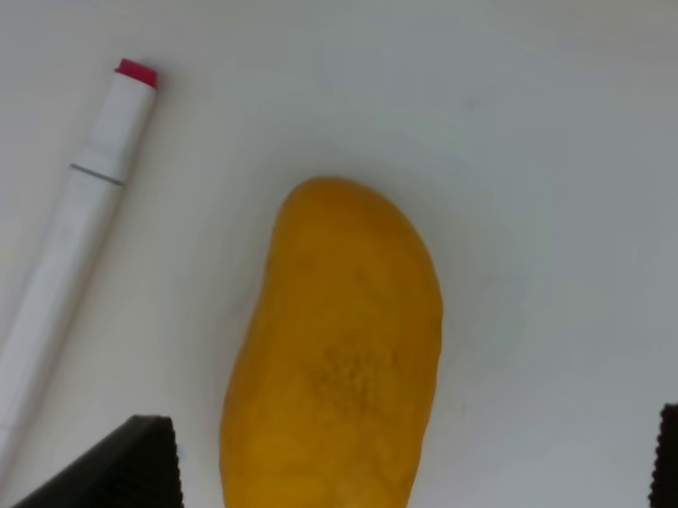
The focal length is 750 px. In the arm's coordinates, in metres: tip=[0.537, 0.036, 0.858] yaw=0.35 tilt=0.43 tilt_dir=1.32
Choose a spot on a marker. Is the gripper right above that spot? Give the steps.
Marker: pixel (100, 170)
Going straight down, the gripper lands at: (336, 345)
Error right in the picture ≈ -0.063 m
Error up in the picture ≈ 0.049 m
Picture right, in the arm's axes = (cos(yaw), sin(yaw)) = (cos(0.35), sin(0.35)) = (0.939, 0.343)
Picture up, in the arm's axes = (-sin(yaw), cos(yaw)) = (-0.343, 0.939)
Move = error right × picture right + error up × picture up = -0.063 × (0.939, 0.343) + 0.049 × (-0.343, 0.939) = (-0.076, 0.024) m
Target = tip + move = (0.537, 0.036) + (-0.076, 0.024) = (0.461, 0.060) m
Length of the move = √((-0.076)² + 0.024²) = 0.080 m
Lined up (within 0.02 m)? 0.080 ≥ 0.02, so no
